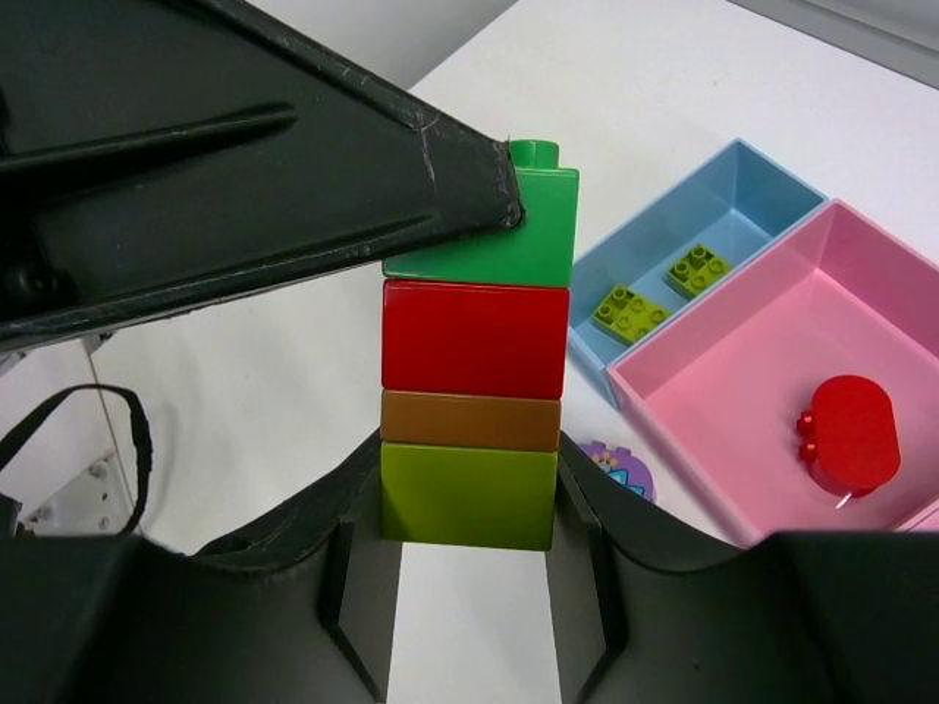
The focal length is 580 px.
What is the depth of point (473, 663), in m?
0.36
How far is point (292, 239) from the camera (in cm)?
9.0
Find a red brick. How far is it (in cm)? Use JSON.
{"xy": [473, 338], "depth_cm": 10.2}
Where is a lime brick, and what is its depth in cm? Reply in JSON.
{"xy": [467, 492], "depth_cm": 10.8}
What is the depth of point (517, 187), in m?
0.09
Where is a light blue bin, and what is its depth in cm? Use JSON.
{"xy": [734, 179], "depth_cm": 39.6}
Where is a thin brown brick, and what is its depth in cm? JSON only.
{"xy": [470, 420], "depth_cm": 10.6}
